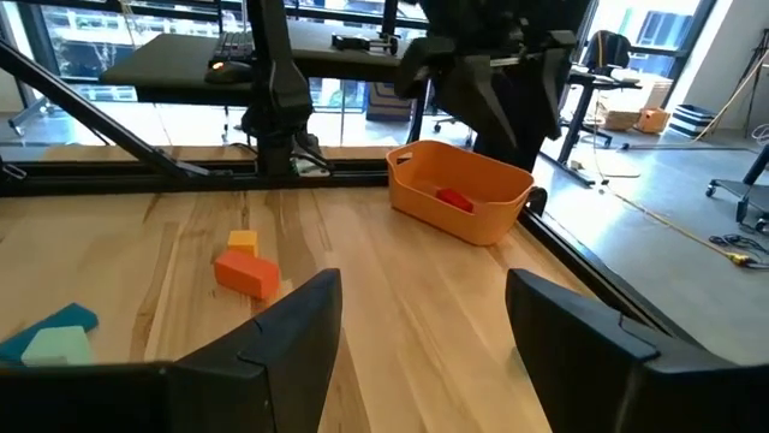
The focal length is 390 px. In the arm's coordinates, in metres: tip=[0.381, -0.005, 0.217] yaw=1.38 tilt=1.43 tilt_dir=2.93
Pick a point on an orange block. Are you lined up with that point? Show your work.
Orange block: pixel (246, 274)
Going straight down, the gripper lands: below the picture
Offset right in the picture ~ -0.138 m
Offset up in the picture ~ 0.233 m
Picture right, in the arm's axes = (cos(yaw), sin(yaw)) = (cos(1.38), sin(1.38)) = (0.190, 0.982)
Picture up, in the arm's axes = (-sin(yaw), cos(yaw)) = (-0.982, 0.190)
Move = offset right * picture right + offset up * picture up = -0.138 * (0.190, 0.982) + 0.233 * (-0.982, 0.190) = (-0.255, -0.091) m
Target = tip + move = (0.381, -0.005) + (-0.255, -0.091) = (0.126, -0.096) m
Distance to move = sqrt((-0.255)**2 + (-0.091)**2) = 0.271 m
Lined up (within 0.02 m)? 0.271 >= 0.02, so no
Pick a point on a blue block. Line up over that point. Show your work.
Blue block: pixel (73, 316)
Going straight down, the gripper lands: below the picture
Offset right in the picture ~ -0.268 m
Offset up in the picture ~ 0.168 m
Picture right, in the arm's axes = (cos(yaw), sin(yaw)) = (cos(1.38), sin(1.38)) = (0.190, 0.982)
Picture up, in the arm's axes = (-sin(yaw), cos(yaw)) = (-0.982, 0.190)
Move = offset right * picture right + offset up * picture up = -0.268 * (0.190, 0.982) + 0.168 * (-0.982, 0.190) = (-0.216, -0.231) m
Target = tip + move = (0.381, -0.005) + (-0.216, -0.231) = (0.165, -0.236) m
Distance to move = sqrt((-0.216)**2 + (-0.231)**2) = 0.316 m
Lined up before moving (within 0.02 m)? 0.316 >= 0.02, so no
